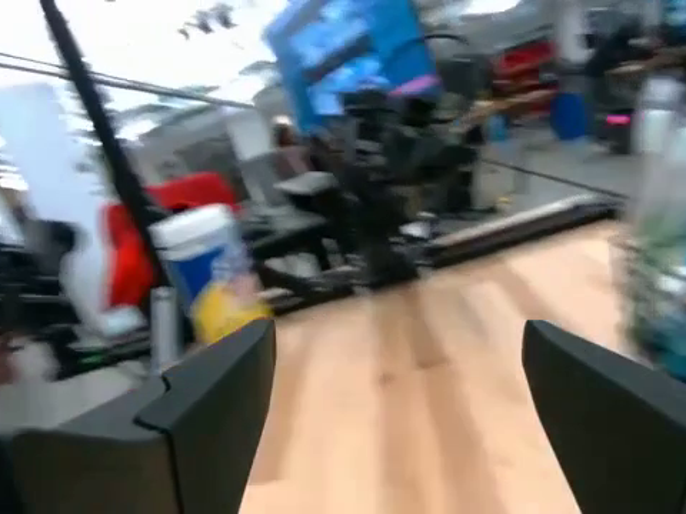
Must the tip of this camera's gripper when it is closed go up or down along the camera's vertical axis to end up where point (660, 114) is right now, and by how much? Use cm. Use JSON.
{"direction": "up", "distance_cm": 11.5}

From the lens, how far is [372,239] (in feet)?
2.48

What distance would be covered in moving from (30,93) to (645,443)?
4.78 meters

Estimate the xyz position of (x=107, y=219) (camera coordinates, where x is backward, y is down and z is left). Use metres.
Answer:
(-1.666, -0.135, 0.834)

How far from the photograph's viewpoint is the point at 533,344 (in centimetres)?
10.0

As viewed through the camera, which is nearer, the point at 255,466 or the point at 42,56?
the point at 255,466

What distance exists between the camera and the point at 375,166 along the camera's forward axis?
0.55m

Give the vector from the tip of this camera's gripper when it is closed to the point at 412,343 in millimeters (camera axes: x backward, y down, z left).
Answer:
(-437, 83, -68)

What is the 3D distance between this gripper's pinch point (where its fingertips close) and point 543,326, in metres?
0.03

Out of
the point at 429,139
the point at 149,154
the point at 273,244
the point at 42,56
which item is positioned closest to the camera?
the point at 429,139

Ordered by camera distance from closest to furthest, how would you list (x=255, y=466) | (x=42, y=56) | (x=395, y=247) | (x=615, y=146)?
1. (x=255, y=466)
2. (x=395, y=247)
3. (x=42, y=56)
4. (x=615, y=146)

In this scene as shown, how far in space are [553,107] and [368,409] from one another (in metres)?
6.17

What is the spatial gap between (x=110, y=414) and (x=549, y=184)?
462.8 centimetres

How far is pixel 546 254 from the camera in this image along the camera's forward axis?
670 millimetres

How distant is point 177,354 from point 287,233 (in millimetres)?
503

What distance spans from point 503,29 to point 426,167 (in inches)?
226.41

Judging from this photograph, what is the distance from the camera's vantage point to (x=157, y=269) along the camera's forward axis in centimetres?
76.0

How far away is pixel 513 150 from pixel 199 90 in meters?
3.94

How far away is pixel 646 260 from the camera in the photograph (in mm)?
356

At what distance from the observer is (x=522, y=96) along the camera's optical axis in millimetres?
5598

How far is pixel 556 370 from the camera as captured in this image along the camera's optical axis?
8.8 cm

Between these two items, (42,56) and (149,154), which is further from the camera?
(149,154)

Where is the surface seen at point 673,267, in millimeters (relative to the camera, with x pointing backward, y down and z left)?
(-330, 8, -242)

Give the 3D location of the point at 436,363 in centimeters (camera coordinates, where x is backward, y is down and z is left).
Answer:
(-48.8, 11.2, -9.9)

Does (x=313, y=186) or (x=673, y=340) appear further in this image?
(x=313, y=186)

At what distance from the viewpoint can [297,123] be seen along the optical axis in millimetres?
1633

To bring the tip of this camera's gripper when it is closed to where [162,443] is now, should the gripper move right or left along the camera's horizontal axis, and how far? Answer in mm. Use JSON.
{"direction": "left", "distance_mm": 36}
